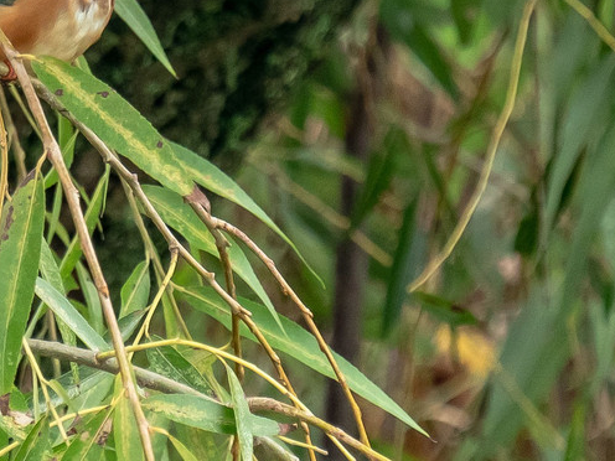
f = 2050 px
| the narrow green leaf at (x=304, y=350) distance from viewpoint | 62.0 cm |
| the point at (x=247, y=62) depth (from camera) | 85.7 cm |
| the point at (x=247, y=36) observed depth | 84.6 cm |
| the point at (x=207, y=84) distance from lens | 85.5 cm |
